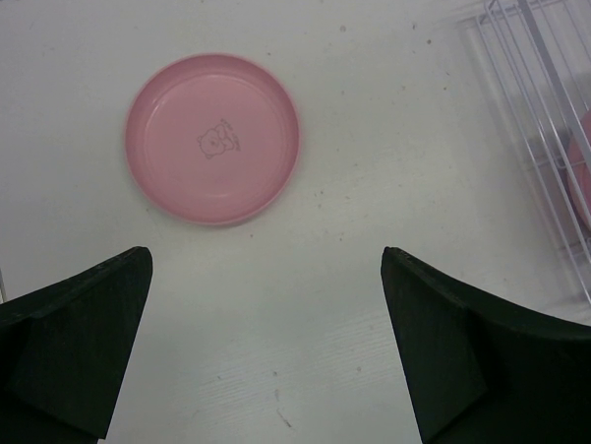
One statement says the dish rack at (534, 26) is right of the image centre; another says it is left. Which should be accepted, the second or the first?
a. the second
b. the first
b. the first
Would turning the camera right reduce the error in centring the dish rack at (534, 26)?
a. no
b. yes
b. yes
